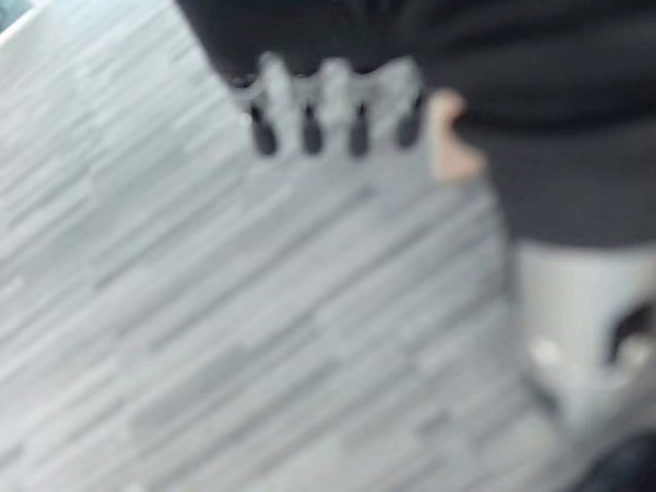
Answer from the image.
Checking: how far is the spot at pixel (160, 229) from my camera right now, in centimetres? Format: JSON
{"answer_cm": 60.3}

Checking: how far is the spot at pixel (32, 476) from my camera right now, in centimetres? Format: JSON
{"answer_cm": 47.7}

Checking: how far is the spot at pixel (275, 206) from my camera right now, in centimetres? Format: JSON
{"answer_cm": 53.5}

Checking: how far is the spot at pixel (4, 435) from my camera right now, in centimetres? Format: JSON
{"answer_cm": 52.4}

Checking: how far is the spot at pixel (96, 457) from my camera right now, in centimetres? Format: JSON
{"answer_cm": 45.6}

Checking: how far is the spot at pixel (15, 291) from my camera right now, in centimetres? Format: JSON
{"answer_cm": 66.2}

